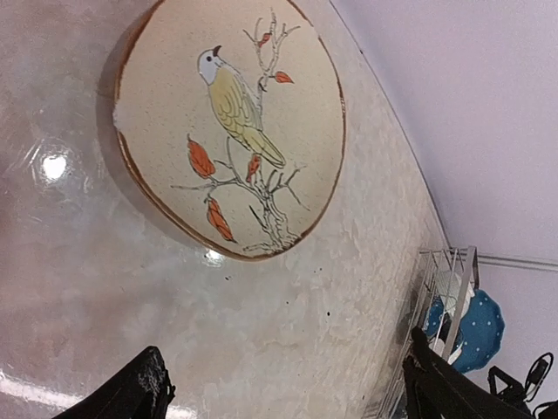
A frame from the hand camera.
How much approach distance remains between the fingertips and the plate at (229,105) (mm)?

145

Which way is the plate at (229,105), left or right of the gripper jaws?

left

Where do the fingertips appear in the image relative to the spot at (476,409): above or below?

above

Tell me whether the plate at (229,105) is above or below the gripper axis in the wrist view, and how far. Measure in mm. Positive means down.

-64

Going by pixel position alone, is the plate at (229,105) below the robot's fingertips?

no

